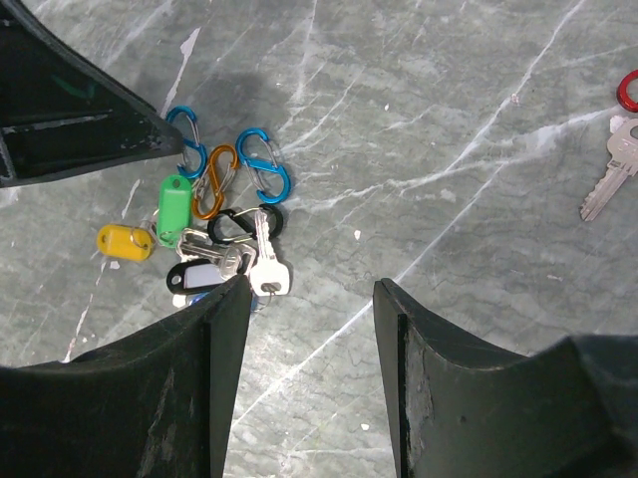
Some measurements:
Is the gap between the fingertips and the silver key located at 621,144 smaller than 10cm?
no
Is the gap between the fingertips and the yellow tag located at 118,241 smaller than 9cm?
no
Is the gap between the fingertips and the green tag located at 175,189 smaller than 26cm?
yes
